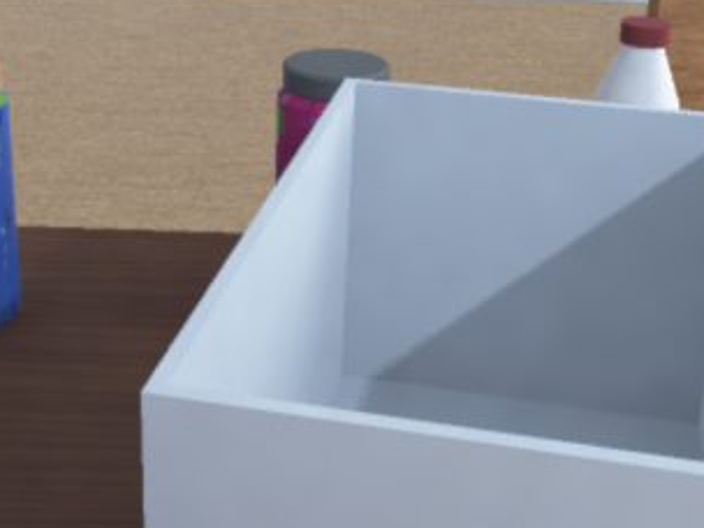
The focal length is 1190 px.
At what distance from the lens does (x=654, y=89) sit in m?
0.730

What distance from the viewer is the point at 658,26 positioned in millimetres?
723

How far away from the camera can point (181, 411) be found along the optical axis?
0.326 meters

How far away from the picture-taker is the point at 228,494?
335mm

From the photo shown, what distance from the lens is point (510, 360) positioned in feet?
2.089

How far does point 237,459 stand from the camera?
329 millimetres

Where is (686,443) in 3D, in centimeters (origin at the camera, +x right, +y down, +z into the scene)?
(16.9, 9.0, 61.6)

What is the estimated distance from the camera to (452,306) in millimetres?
629

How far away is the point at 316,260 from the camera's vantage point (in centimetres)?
53.8

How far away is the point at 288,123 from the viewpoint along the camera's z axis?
0.679 meters
